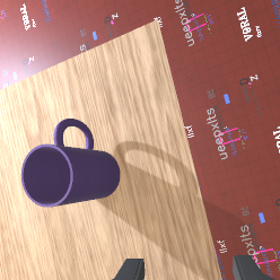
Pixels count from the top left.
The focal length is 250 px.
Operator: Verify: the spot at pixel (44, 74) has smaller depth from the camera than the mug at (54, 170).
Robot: no
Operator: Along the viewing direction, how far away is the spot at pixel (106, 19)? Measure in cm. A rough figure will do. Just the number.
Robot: 41
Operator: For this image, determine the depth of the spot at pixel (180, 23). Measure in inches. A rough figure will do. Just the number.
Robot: 14
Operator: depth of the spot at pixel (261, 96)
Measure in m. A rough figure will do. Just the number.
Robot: 0.29
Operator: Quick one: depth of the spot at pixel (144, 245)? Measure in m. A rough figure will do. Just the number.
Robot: 0.34
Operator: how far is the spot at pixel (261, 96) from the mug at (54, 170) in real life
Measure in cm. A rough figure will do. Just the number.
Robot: 29
